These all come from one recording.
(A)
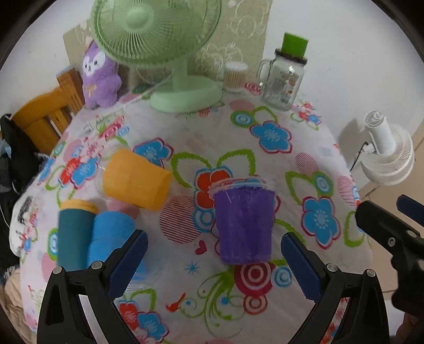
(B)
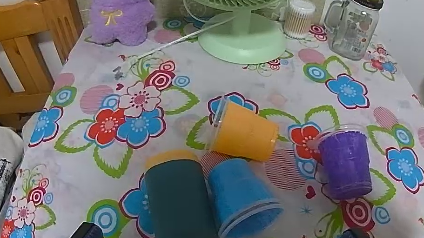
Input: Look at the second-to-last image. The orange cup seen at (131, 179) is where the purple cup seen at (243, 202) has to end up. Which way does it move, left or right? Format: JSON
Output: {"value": "left"}
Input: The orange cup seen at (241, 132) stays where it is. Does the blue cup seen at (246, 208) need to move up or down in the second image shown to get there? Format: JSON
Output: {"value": "up"}
